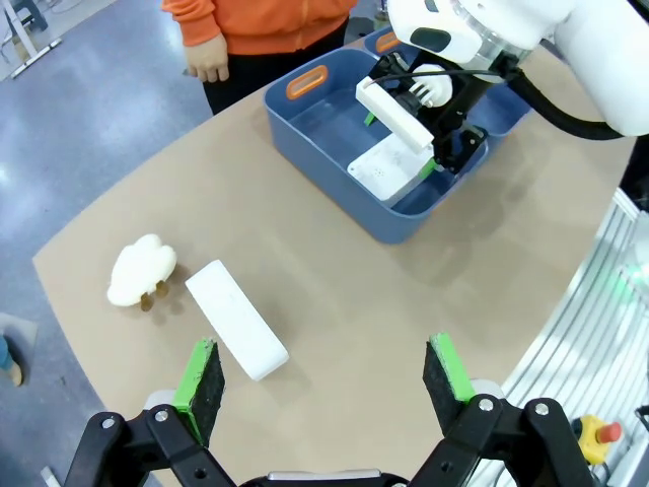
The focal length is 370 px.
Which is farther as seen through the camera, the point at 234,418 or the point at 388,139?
the point at 388,139

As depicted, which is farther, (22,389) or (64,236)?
(22,389)

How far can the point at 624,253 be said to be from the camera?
2.273 ft

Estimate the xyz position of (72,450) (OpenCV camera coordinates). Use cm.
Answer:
(-96.2, 77.2, 101.6)

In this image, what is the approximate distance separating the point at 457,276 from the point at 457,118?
0.225 m

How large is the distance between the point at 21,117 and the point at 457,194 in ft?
8.318

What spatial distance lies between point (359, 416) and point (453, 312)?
0.594ft

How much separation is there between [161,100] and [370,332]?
180.1 cm

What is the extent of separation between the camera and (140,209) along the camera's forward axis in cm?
49.2

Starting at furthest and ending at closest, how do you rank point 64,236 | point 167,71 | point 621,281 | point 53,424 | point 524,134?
point 167,71 → point 53,424 → point 621,281 → point 524,134 → point 64,236

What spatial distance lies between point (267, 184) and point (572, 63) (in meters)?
0.414

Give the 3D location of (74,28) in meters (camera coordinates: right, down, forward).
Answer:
(-1.983, -1.747, 2.053)

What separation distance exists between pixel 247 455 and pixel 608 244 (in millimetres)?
879

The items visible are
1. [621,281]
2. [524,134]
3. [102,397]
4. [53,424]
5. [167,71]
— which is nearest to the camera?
[102,397]

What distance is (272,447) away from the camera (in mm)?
383

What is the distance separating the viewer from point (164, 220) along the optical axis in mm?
487

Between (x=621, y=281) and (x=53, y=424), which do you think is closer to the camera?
(x=621, y=281)

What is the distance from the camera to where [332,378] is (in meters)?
0.420

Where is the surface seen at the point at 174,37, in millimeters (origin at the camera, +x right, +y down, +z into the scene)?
(-956, -1357, 1952)

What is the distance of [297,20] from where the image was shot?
59.4 centimetres

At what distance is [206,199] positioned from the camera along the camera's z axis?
50.4 centimetres

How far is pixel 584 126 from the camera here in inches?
10.66

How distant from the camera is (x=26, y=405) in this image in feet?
3.464
